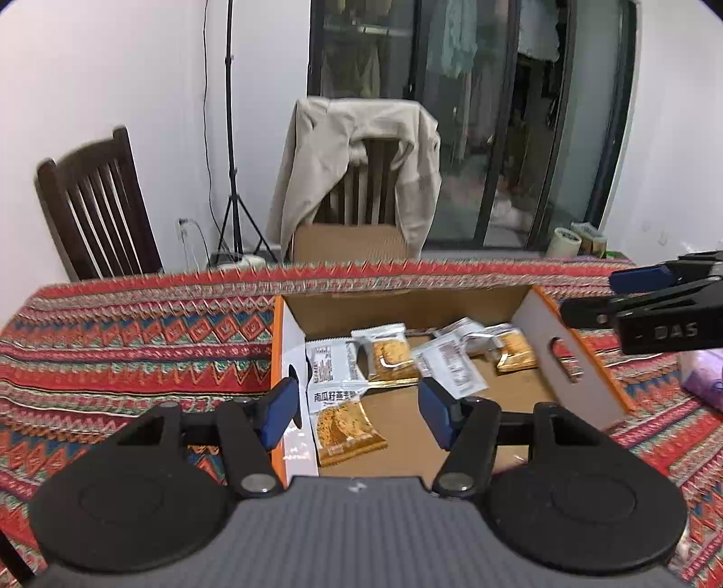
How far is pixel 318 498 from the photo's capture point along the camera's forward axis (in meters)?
0.055

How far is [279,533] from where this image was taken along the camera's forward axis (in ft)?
0.147

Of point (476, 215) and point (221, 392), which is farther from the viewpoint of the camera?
point (476, 215)

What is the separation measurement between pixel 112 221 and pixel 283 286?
0.613 m

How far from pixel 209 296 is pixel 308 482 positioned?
0.451m

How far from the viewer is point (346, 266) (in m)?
0.544

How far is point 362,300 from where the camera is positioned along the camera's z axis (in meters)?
0.380

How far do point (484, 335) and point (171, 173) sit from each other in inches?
49.14

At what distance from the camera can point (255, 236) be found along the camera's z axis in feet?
5.822

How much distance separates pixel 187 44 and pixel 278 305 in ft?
4.492

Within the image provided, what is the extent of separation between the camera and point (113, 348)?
355mm

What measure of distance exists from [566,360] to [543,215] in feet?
7.470

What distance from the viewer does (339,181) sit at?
43.33 inches

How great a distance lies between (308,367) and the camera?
35.7 centimetres

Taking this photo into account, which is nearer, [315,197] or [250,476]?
[250,476]

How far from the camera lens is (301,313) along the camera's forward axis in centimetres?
37.5

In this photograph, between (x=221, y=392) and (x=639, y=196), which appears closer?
(x=221, y=392)

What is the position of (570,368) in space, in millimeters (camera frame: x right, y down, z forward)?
(244, 78, 330)

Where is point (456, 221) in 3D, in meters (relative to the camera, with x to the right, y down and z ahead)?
(0.671, -0.550, 2.222)

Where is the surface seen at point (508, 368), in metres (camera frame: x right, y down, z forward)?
(0.176, 0.080, 0.367)

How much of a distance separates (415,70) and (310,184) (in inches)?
43.43

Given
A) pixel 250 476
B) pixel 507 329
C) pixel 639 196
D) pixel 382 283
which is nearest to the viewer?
pixel 250 476

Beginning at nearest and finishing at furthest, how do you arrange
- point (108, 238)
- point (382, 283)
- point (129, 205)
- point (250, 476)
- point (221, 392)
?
point (250, 476), point (221, 392), point (382, 283), point (108, 238), point (129, 205)
